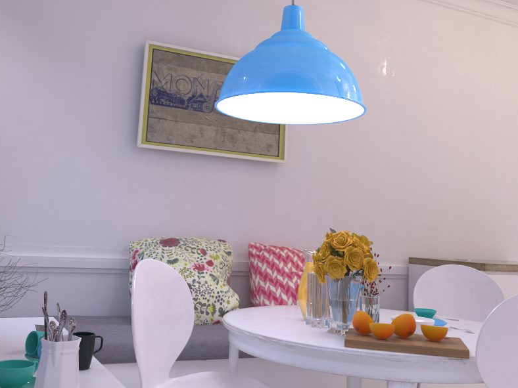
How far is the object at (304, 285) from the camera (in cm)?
222.7
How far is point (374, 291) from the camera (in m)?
2.16
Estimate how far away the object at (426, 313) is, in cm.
236.0
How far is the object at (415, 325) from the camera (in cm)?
203.5
